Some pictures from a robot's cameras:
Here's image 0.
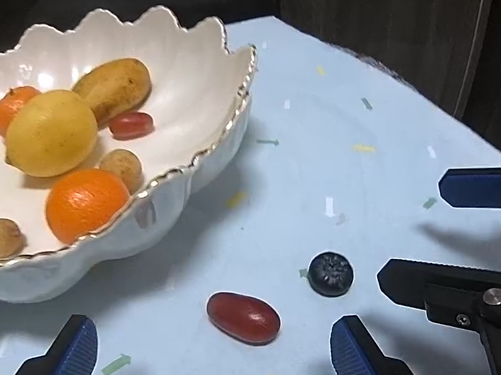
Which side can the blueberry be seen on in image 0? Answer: Right.
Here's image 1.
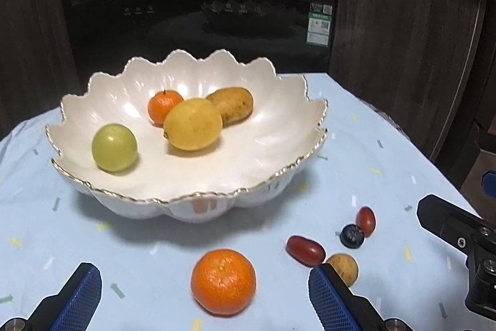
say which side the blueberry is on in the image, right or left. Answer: Right.
